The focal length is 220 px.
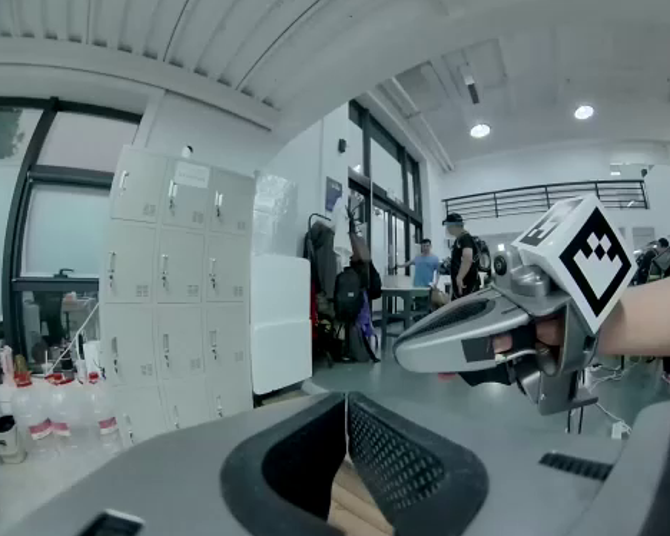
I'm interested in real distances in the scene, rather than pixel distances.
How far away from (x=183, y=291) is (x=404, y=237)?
5.072m

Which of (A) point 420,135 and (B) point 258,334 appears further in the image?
(A) point 420,135

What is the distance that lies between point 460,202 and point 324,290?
6911 millimetres

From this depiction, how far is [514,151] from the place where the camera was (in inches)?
217.18

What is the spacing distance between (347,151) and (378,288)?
7.365 feet

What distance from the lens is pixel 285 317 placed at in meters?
1.731

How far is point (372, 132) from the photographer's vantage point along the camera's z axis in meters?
4.754

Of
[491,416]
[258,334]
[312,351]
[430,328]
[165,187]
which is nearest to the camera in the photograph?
[430,328]

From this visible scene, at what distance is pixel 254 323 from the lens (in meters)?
1.535

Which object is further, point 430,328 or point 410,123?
point 410,123

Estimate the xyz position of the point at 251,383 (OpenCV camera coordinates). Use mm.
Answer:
(-666, 890, 1505)

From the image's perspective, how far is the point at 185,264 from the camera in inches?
49.21

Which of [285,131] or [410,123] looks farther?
[410,123]

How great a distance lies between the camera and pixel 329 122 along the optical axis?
10.040ft

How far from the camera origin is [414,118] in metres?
4.982

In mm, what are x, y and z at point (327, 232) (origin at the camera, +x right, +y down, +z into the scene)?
(-84, -374, 2297)

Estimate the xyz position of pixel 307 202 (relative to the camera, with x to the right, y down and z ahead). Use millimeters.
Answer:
(-349, -816, 2671)

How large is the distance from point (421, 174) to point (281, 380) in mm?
7007

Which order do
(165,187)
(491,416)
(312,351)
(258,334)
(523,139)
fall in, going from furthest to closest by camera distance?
1. (523,139)
2. (312,351)
3. (258,334)
4. (165,187)
5. (491,416)

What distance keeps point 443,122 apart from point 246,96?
568.7 cm

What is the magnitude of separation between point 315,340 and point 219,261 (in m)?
1.318

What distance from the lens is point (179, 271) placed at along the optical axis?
1.221 metres

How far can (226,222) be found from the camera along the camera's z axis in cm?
147.5
